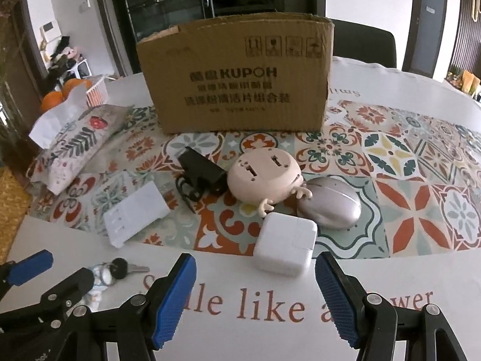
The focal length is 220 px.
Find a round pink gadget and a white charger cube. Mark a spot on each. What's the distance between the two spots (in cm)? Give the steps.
Round pink gadget: pixel (264, 175), depth: about 19.2 cm
White charger cube: pixel (285, 244), depth: about 15.9 cm
Gap in the image plane: about 5.6 cm
Depth gap = 19.2 - 15.9 = 3.3 cm
Straight-line distance = sqrt(gap in the image plane^2 + depth gap^2) = sqrt(5.6^2 + 3.3^2) = 6.5 cm
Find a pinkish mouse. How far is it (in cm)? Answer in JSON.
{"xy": [329, 207], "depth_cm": 18.0}
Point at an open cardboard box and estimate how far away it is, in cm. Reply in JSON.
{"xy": [237, 76], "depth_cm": 22.1}
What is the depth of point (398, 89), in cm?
38.7
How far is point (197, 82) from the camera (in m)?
0.230
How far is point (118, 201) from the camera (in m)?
0.237
